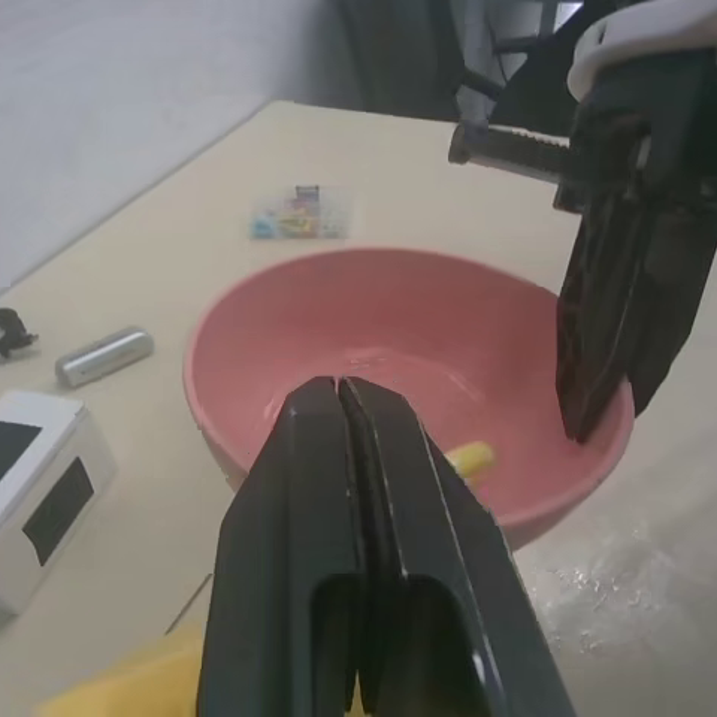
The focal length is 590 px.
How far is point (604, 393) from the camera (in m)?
0.18
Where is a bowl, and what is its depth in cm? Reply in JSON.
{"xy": [451, 332], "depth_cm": 25.2}
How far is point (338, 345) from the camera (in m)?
0.27
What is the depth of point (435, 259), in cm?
25.4
